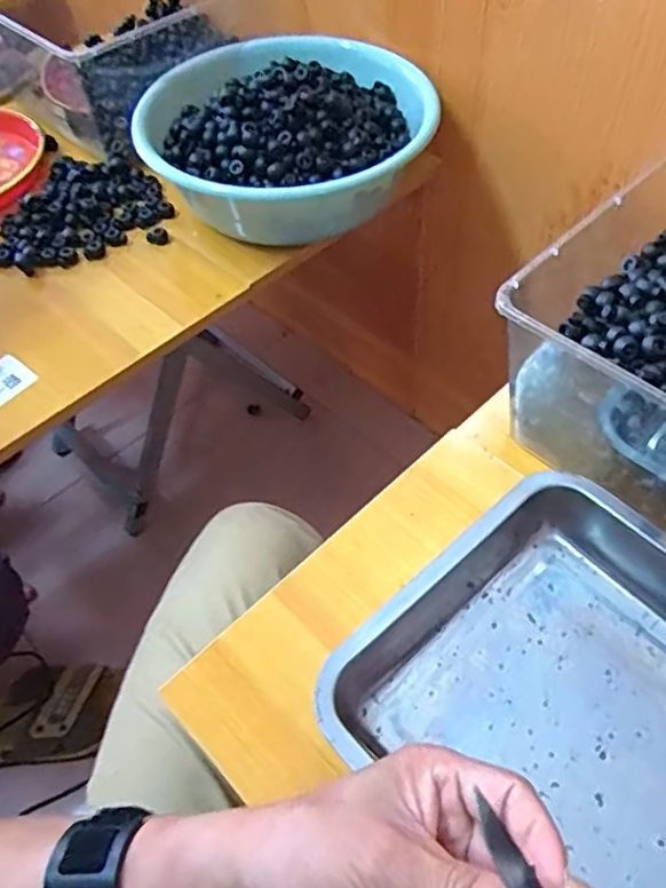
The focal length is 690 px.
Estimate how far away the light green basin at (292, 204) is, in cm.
71.7
